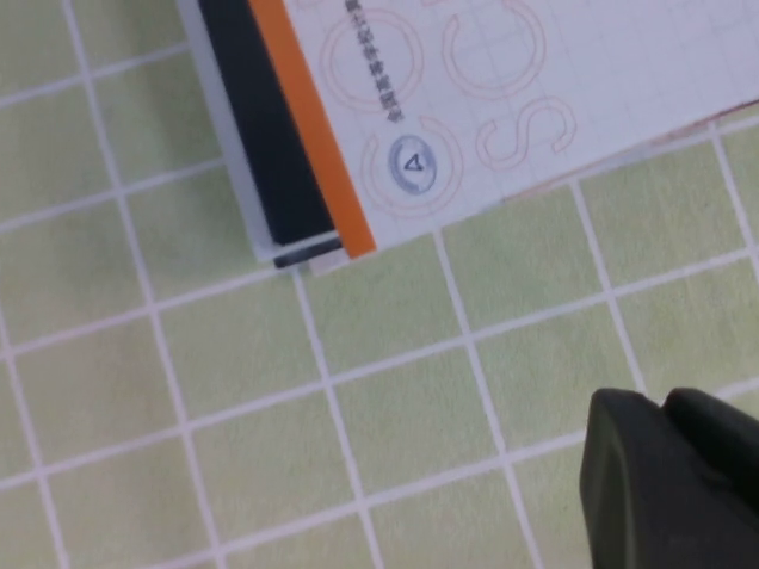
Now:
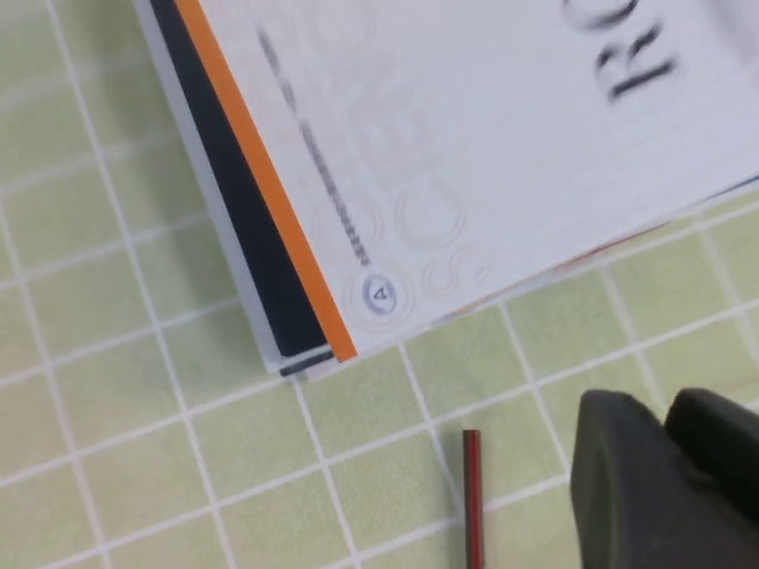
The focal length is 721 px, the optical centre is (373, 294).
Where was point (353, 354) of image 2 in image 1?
[370, 247]
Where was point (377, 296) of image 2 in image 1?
[410, 166]
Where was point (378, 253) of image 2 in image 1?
[415, 103]
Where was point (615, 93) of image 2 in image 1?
out of view
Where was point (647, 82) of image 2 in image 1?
out of view
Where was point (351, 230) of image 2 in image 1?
[377, 68]
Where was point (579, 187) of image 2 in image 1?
[723, 13]
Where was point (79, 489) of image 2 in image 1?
[20, 394]
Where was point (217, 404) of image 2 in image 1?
[194, 299]
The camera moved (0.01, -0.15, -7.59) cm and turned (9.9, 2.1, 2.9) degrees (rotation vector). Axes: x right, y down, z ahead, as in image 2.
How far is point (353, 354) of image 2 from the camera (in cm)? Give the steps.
In image 1: (370, 247)
Lens distortion: small
Without the rotation = (370, 247) rotated by (-9.9, -2.1, -2.9) degrees = (344, 373)
Disparity in y = 373 − 354 = 19 px
Pixels from centre = 373 − 294 = 79 px
Depth = (focal length × move down − pixels from centre × move ahead) ÷ disparity = (721 × (-0.15) − 79 × (-7.59)) ÷ 19 = (-108.15 − (-599.61)) ÷ 19 = 491.46 ÷ 19 = 25.9 cm
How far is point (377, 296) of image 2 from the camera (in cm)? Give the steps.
In image 1: (410, 166)
Lens distortion: small
Without the rotation = (410, 166) rotated by (-9.9, -2.1, -2.9) degrees = (380, 291)
Disparity in y = 291 − 296 = -5 px, too small to triangulate
Depth ≈ 25.5 cm
